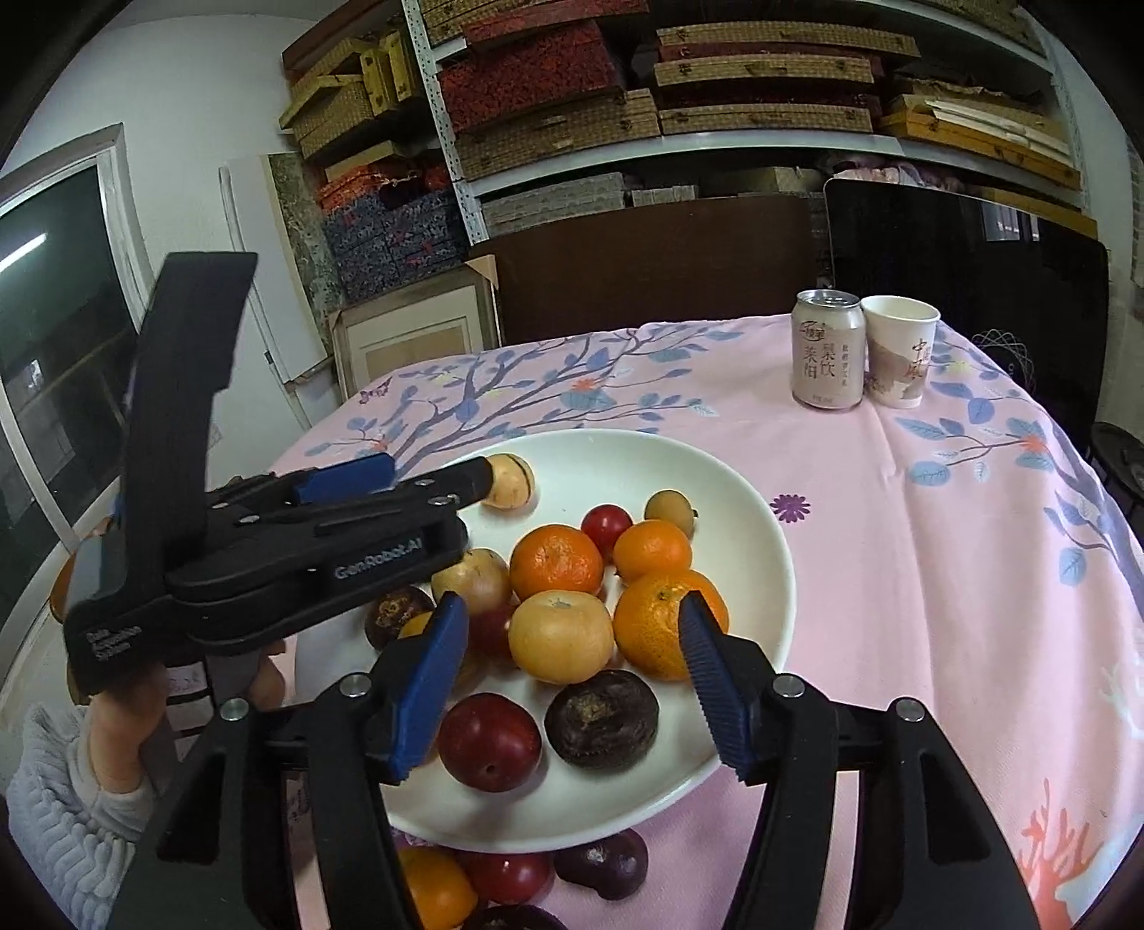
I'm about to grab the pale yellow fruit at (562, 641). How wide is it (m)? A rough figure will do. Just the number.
0.04
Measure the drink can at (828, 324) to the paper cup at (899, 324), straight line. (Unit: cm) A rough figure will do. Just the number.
6
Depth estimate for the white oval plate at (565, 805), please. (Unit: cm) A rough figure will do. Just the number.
13
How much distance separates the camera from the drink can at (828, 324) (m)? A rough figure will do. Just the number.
0.28
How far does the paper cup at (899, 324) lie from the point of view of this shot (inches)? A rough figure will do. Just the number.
10
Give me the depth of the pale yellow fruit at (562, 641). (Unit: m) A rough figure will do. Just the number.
0.15
